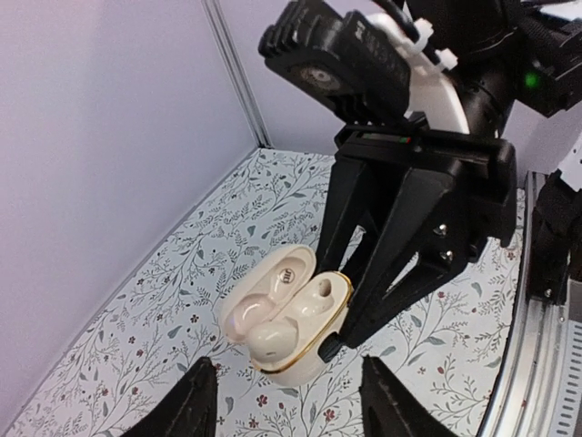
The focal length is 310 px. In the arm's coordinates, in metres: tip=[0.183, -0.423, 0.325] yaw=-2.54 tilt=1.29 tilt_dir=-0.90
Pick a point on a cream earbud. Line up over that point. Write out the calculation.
Cream earbud: pixel (271, 340)
Going straight down, the gripper lands: below the image
Gap right in the image ≈ -0.008 m
Gap up in the image ≈ 0.014 m
Image right, in the arm's axes = (cos(yaw), sin(yaw)) = (cos(-2.54), sin(-2.54)) = (-0.824, -0.566)
Image up, in the arm's axes = (-sin(yaw), cos(yaw)) = (0.566, -0.824)
Move = gap right · image right + gap up · image up = -0.008 · (-0.824, -0.566) + 0.014 · (0.566, -0.824) = (0.015, -0.007) m
Target = tip + move = (0.183, -0.423) + (0.015, -0.007) = (0.198, -0.430) m
Length of the move = √(0.015² + (-0.007)²) = 0.017 m
Lined up to begin with (within 0.02 m)? 0.017 < 0.02, so yes
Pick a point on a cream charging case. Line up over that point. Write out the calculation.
Cream charging case: pixel (279, 313)
Going straight down, the gripper lands: below the image
Gap right in the image ≈ -0.007 m
Gap up in the image ≈ 0.030 m
Image right, in the arm's axes = (cos(yaw), sin(yaw)) = (cos(-2.54), sin(-2.54)) = (-0.824, -0.566)
Image up, in the arm's axes = (-sin(yaw), cos(yaw)) = (0.566, -0.824)
Move = gap right · image right + gap up · image up = -0.007 · (-0.824, -0.566) + 0.030 · (0.566, -0.824) = (0.023, -0.021) m
Target = tip + move = (0.183, -0.423) + (0.023, -0.021) = (0.206, -0.444) m
Length of the move = √(0.023² + (-0.021)²) = 0.031 m
Lined up to begin with (within 0.02 m)? 0.031 ≥ 0.02, so no
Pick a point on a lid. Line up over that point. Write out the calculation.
Lid: pixel (271, 284)
Going straight down, the gripper lands: below the image
Gap right in the image ≈ -0.008 m
Gap up in the image ≈ 0.039 m
Image right, in the arm's axes = (cos(yaw), sin(yaw)) = (cos(-2.54), sin(-2.54)) = (-0.824, -0.566)
Image up, in the arm's axes = (-sin(yaw), cos(yaw)) = (0.566, -0.824)
Move = gap right · image right + gap up · image up = -0.008 · (-0.824, -0.566) + 0.039 · (0.566, -0.824) = (0.029, -0.028) m
Target = tip + move = (0.183, -0.423) + (0.029, -0.028) = (0.212, -0.451) m
Length of the move = √(0.029² + (-0.028)²) = 0.040 m
Lined up to begin with (within 0.02 m)? 0.040 ≥ 0.02, so no
